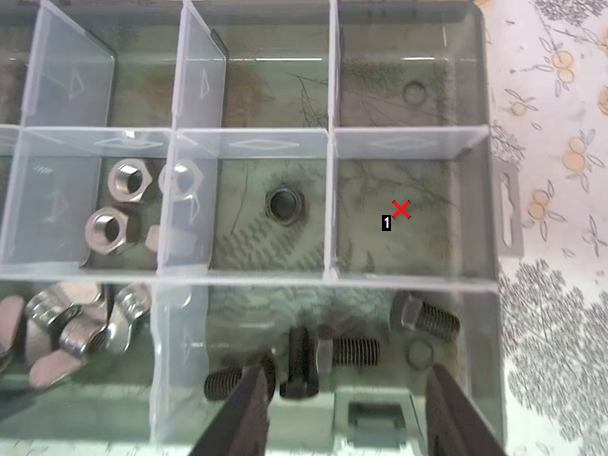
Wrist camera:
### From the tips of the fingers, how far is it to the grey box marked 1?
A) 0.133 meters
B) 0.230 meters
A) 0.133 meters

